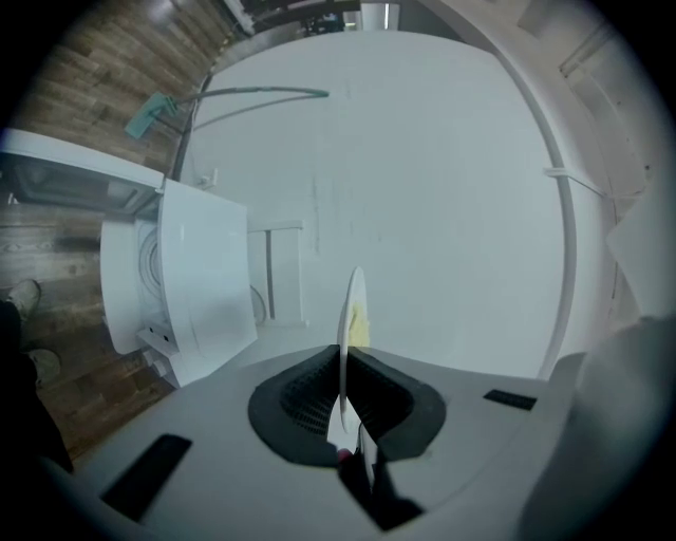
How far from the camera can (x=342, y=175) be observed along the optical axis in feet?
1.58

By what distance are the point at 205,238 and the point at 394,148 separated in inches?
24.51

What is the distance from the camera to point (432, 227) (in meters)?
0.46

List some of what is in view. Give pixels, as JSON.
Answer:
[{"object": "plate", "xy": [353, 300]}, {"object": "food", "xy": [362, 324]}]

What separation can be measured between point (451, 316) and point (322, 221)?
54.7cm

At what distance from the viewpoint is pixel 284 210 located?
20.08 inches

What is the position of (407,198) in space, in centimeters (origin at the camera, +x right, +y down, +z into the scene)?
(21.7, -22.9, 46.3)

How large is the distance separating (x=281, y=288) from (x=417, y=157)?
638mm

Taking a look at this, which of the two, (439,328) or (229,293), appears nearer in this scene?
(229,293)

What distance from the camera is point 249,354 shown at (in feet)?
1.89

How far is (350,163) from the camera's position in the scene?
47.4 centimetres

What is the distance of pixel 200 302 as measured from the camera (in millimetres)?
286

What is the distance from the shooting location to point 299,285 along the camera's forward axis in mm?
499

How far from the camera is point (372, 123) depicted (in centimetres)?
44.9

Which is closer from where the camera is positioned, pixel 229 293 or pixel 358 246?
pixel 229 293

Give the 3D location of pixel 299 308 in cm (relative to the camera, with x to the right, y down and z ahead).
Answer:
(-12.9, 12.6, 50.3)

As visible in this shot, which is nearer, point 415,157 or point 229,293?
point 229,293

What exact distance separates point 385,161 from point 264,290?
1.947 feet
